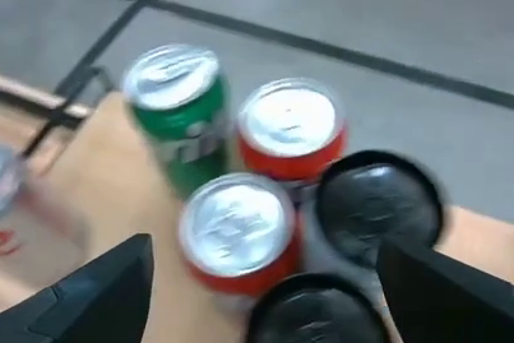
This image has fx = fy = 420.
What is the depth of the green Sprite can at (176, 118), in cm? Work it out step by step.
Physical span ~ 5.7 cm
Edge pixels: (145, 136), (225, 93)
Span in pixels = sqrt((225 - 145)**2 + (136 - 93)**2) = 91 px
Distance = focal length * physical span / span in pixels = 420 * 5.7 / 91 = 26.3 cm
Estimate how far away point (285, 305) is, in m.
0.153
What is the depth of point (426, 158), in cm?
146.0
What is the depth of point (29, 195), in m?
0.258
